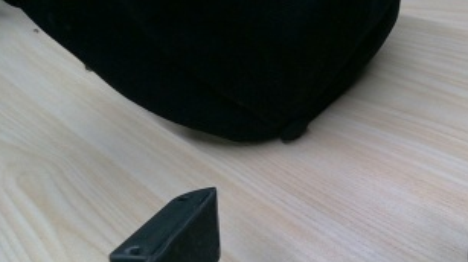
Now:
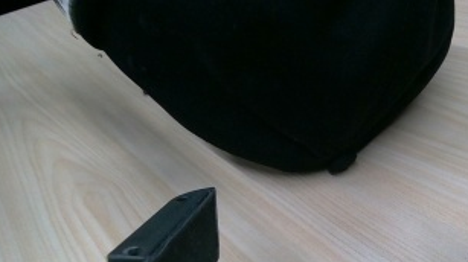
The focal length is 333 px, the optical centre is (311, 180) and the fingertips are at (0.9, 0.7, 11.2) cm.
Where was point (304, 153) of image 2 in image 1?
[251, 119]
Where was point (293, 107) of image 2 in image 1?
[236, 69]
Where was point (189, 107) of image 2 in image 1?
[126, 72]
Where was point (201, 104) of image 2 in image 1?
[138, 68]
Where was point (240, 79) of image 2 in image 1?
[176, 39]
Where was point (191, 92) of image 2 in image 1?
[125, 55]
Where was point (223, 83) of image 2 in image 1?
[158, 43]
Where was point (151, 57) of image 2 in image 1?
[76, 15]
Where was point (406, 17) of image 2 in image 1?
out of view
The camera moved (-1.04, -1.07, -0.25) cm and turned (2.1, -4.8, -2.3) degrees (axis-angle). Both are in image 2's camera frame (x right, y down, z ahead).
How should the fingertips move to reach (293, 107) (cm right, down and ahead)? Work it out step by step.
In image 1: (236, 69)
Lens distortion: small
Corrected for the turn = (236, 69) rotated by (-2.1, 4.8, 2.3) degrees = (270, 82)
Disparity in y = 82 - 107 = -25 px
Pixels from centre = 82 - 180 = -98 px
Depth = (focal length * move down - pixels from centre * move ahead) / disparity = (333 * (-1.07) - (-98) * (-0.25)) / (-25) = (-356.31 - 24.5) / (-25) = -380.81 / (-25) = 15.2 cm
Right of the camera = (x - centre x) * depth / focal length = (293 - 311) * 15.2 / 333 = -0.8 cm
Down from the camera = (y - centre y) * depth / focal length = (107 - 180) * 15.2 / 333 = -3.3 cm
From the fingertips = (right, down, depth) - fingertips = (-0.8, -3.3, 15.2) - (0.9, 0.7, 11.2) = (-1.7, -4.0, 4.0) cm
Would closing now pinch that exact spot? no
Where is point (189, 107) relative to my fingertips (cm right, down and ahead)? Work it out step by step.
In image 1: (126, 72)
Lens distortion: small
Corrected for the turn = (126, 72) rotated by (-2.1, 4.8, 2.3) degrees = (167, 83)
Disparity in y = 83 - 107 = -24 px
Pixels from centre = 83 - 180 = -97 px
Depth = (focal length * move down - pixels from centre * move ahead) / disparity = (333 * (-1.07) - (-97) * (-0.25)) / (-24) = (-356.31 - 24.25) / (-24) = -380.56 / (-24) = 15.9 cm
Right of the camera = (x - centre x) * depth / focal length = (189 - 311) * 15.9 / 333 = -5.8 cm
Down from the camera = (y - centre y) * depth / focal length = (107 - 180) * 15.9 / 333 = -3.5 cm
From the fingertips = (right, down, depth) - fingertips = (-5.8, -3.5, 15.9) - (0.9, 0.7, 11.2) = (-6.7, -4.2, 4.7) cm
Would closing now pinch that exact spot? no
